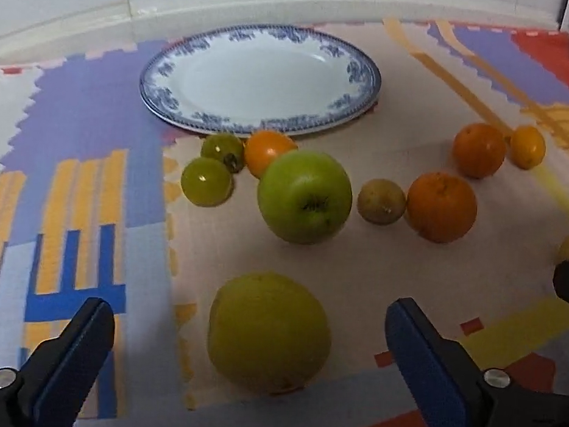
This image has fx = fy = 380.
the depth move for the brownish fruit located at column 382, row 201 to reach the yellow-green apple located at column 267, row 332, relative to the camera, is closer
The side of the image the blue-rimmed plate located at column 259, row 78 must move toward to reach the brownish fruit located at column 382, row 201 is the right.
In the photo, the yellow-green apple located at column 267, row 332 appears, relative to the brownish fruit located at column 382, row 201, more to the left.
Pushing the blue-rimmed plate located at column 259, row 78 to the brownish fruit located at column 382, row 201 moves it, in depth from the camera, closer
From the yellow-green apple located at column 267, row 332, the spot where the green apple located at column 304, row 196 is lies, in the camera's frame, 0.020 m right, 0.047 m up and 0.055 m forward.
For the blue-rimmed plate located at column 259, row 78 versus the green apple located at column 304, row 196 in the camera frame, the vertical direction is up.
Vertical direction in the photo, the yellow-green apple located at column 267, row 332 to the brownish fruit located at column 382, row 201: up.
